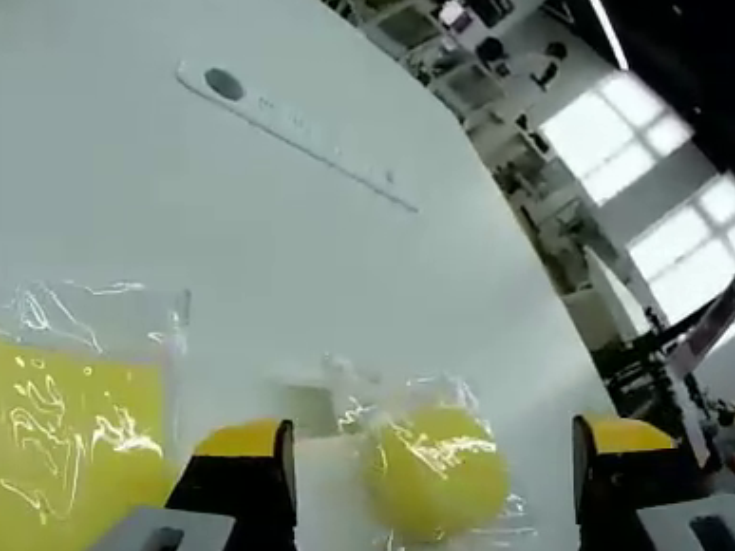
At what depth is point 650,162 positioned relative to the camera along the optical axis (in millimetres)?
4105

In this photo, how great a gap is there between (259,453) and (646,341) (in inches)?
38.86

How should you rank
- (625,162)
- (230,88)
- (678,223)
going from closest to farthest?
(230,88) < (678,223) < (625,162)

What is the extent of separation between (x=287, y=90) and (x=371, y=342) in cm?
27.9

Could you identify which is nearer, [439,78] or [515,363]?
[515,363]

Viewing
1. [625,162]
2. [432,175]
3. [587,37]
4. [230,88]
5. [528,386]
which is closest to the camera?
[230,88]

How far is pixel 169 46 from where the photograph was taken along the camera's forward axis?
0.888 ft

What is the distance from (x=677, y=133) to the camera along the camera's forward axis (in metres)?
3.87

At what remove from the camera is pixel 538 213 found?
4809mm

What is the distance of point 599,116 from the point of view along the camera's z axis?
4662 millimetres

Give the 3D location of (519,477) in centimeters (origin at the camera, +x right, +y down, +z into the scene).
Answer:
(11.8, 17.2, 28.9)

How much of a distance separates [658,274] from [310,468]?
5003 millimetres

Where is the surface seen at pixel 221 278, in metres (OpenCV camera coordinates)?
(-0.079, 0.003, 0.208)

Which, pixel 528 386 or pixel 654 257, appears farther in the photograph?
pixel 654 257

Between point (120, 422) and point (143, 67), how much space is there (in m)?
0.25

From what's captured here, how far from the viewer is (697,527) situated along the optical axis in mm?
43

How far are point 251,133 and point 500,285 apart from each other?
368mm

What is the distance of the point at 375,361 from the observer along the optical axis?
0.26 m

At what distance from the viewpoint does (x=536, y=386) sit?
41.5 cm

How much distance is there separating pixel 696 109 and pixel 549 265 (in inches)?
107.95

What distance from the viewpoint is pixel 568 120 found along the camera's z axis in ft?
16.35

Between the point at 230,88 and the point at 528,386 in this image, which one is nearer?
the point at 230,88

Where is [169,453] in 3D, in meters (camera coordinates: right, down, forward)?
(-0.062, 0.054, 0.104)
